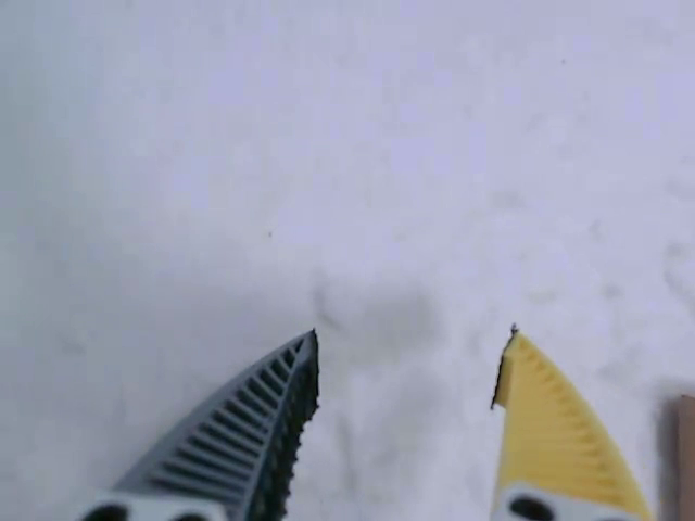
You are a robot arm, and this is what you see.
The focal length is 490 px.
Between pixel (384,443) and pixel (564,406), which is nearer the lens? pixel (564,406)
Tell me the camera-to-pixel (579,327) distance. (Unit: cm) 14.5
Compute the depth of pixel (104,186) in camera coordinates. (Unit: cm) 14.7
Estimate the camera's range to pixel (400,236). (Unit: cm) 14.7
